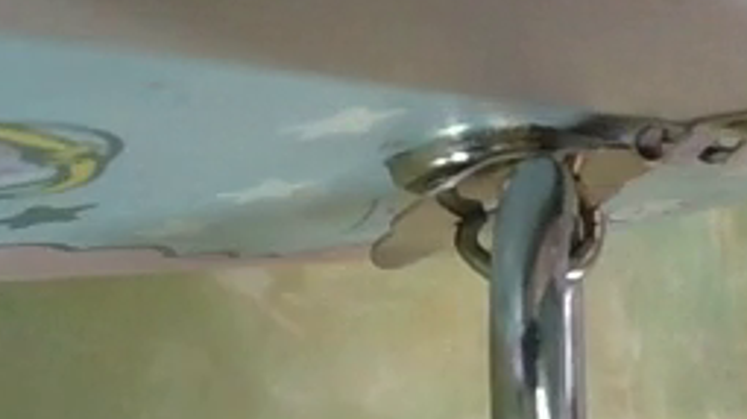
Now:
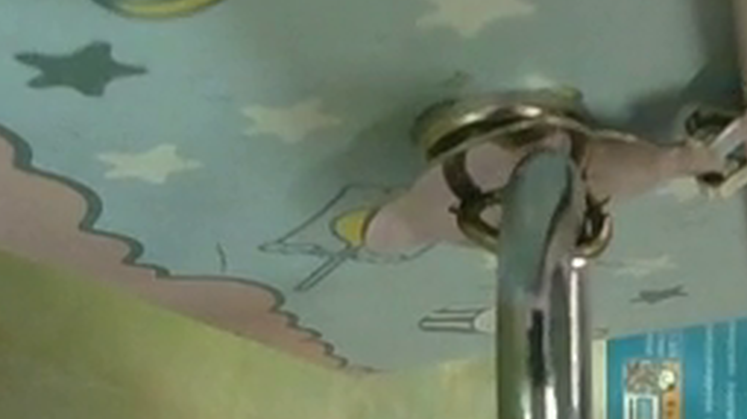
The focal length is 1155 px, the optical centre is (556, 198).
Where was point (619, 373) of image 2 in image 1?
out of view
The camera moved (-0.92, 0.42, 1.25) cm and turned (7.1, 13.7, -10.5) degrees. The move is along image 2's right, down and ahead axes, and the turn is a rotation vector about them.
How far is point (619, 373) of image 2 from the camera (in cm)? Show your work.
Match in image 1: out of view, so can't triangulate
Depth by eye ≈ 40.3 cm
